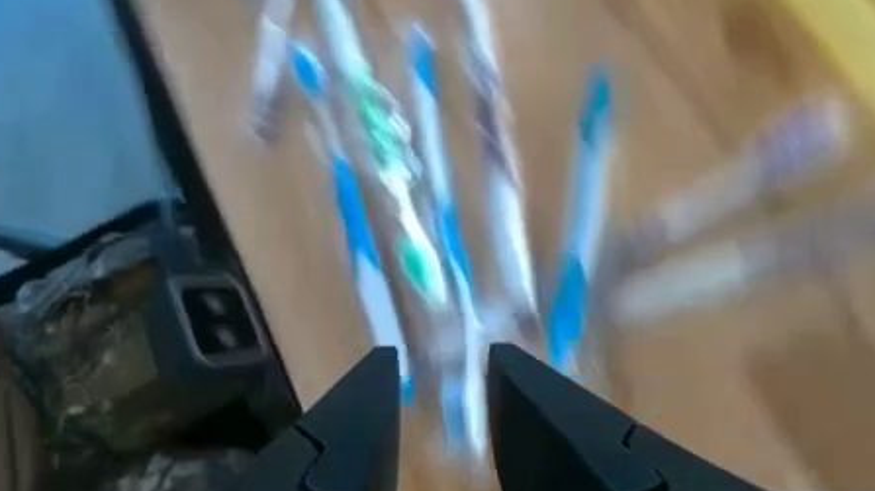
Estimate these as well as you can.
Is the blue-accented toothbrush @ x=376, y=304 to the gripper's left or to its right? left
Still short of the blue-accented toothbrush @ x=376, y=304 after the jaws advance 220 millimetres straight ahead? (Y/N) N
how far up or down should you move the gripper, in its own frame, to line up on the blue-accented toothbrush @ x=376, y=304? 62 millimetres down
